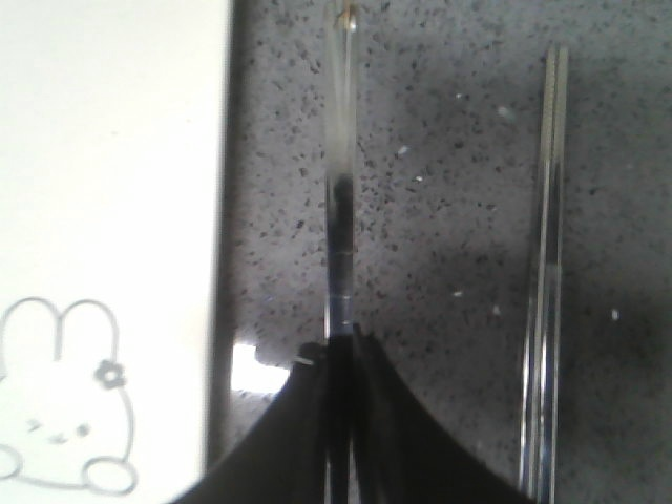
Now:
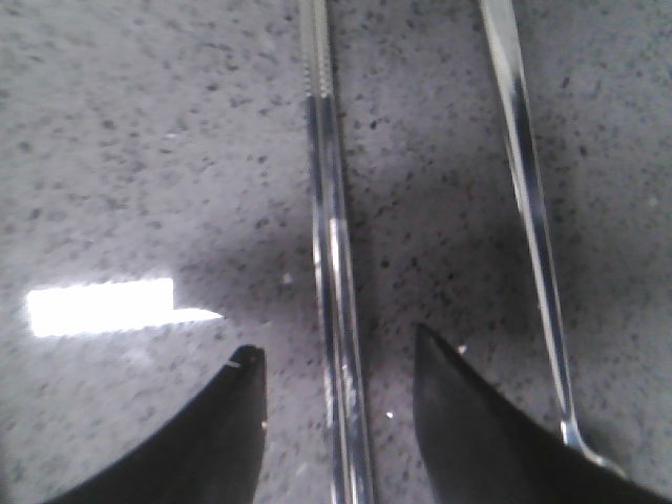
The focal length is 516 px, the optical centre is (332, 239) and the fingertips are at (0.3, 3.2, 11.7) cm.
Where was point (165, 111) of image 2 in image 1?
[417, 158]
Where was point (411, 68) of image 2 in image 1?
[631, 150]
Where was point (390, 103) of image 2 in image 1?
[609, 175]
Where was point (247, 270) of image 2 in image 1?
[462, 297]
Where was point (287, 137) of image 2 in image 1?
[515, 191]
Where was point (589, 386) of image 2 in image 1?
out of view
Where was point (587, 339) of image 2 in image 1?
out of view
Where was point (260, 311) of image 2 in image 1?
[469, 334]
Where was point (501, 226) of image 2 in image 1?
out of view
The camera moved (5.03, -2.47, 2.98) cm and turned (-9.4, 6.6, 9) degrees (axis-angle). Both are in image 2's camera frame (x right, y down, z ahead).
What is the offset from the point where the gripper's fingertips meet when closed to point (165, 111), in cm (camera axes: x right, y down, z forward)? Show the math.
Same point in image 1: (417, 158)
Lens distortion: small
Corrected for the turn = (417, 158) rotated by (9.4, -6.6, -9) degrees = (338, 62)
Parallax in x = 338 - 165 = 173 px
Pixels from centre = 338 - 332 = 6 px
Depth = (focal length · move right - pixels from centre · move ahead) / parallax = (516 · 5.03 - 6 · 2.98) / 173 = (2595.48 - 17.88) / 173 = 2577.6 / 173 = 14.9 cm
Right of the camera = (x - centre x) · depth / focal length = (165 - 332) · 14.9 / 516 = -4.8 cm
Down from the camera = (y - centre y) · depth / focal length = (111 - 239) · 14.9 / 516 = -3.7 cm
From the fingertips = (right, down, depth) - fingertips = (-4.8, -3.7, 14.9) - (0.3, 3.2, 11.7) = (-5.1, -6.9, 3.2) cm
Would closing now pinch that exact spot? no
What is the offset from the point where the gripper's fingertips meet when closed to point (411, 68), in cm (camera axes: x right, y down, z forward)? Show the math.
Same point in image 1: (631, 150)
Lens distortion: small
Corrected for the turn = (631, 150) rotated by (9.4, -6.6, -9) degrees = (545, 26)
Parallax in x = 545 - 411 = 134 px
Pixels from centre = 545 - 332 = 213 px
Depth = (focal length · move right - pixels from centre · move ahead) / parallax = (516 · 5.03 - 213 · 2.98) / 134 = (2595.48 - 634.74) / 134 = 1960.74 / 134 = 14.6 cm
Right of the camera = (x - centre x) · depth / focal length = (411 - 332) · 14.6 / 516 = 2.2 cm
Down from the camera = (y - centre y) · depth / focal length = (68 - 239) · 14.6 / 516 = -4.8 cm
From the fingertips = (right, down, depth) - fingertips = (2.2, -4.8, 14.6) - (0.3, 3.2, 11.7) = (1.9, -8.0, 2.9) cm
Would closing now pinch that exact spot? no
